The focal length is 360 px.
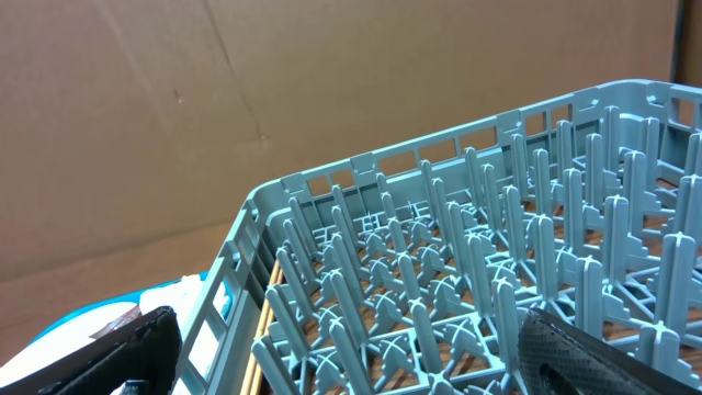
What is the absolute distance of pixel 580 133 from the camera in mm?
434

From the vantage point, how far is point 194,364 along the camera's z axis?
0.26m

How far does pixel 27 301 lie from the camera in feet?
1.99

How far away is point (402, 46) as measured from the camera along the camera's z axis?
1.781 feet

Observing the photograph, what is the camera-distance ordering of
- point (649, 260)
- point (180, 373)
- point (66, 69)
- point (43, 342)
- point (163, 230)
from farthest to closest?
point (163, 230), point (66, 69), point (43, 342), point (649, 260), point (180, 373)

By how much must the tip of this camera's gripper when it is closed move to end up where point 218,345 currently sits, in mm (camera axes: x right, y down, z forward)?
(-102, 83, 185)

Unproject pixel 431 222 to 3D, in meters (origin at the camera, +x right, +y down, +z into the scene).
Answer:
(0.100, 0.031, 0.426)

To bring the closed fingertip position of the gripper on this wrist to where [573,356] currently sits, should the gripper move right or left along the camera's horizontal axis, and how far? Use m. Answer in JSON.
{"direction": "right", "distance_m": 0.047}

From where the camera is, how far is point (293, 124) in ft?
1.93

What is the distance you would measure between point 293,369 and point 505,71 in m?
0.52

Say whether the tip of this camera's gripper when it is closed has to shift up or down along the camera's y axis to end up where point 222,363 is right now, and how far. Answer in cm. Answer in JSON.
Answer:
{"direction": "down", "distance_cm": 9.4}

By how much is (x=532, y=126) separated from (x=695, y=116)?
0.15 meters

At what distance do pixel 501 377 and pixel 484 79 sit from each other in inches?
18.22

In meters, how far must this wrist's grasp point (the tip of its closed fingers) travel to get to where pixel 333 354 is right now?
0.22

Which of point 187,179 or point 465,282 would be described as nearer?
point 465,282

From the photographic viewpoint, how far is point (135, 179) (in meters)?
0.62

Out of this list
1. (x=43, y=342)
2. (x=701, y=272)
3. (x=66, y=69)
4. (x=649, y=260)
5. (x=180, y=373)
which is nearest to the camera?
(x=180, y=373)

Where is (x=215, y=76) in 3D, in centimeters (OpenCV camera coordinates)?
(-20.6, -18.7, 55.3)

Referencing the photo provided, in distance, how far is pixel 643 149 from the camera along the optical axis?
15.25 inches

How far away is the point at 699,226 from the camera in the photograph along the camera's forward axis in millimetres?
267

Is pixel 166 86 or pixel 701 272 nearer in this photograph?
pixel 701 272

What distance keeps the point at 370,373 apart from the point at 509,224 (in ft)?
0.59

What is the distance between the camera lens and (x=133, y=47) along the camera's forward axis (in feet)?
1.75

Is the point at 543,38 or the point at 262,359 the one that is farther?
the point at 543,38

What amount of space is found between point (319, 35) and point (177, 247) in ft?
1.40

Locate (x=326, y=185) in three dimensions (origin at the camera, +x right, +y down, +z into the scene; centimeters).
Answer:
(-3.1, -1.4, 50.9)

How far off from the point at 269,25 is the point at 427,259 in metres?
0.41
